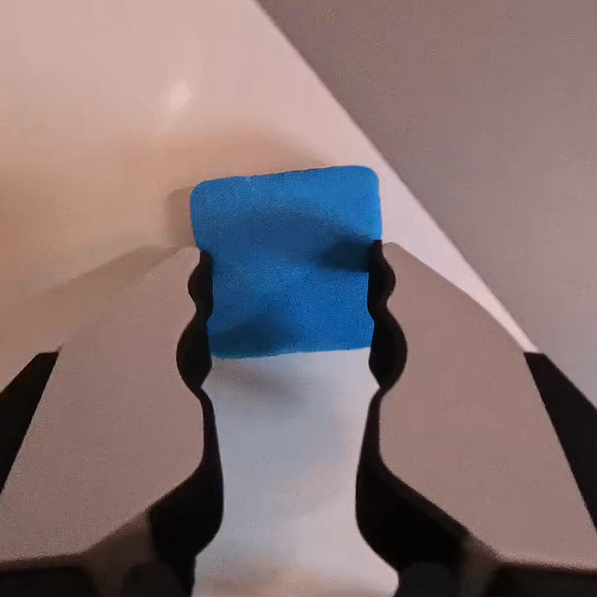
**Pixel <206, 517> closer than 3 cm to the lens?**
no

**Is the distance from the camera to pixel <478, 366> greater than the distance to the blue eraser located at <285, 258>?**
no

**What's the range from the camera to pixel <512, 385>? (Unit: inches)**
3.4

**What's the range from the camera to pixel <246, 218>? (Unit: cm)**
14.0

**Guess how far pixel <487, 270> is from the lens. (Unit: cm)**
16.5

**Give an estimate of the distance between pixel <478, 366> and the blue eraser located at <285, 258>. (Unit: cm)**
6.5

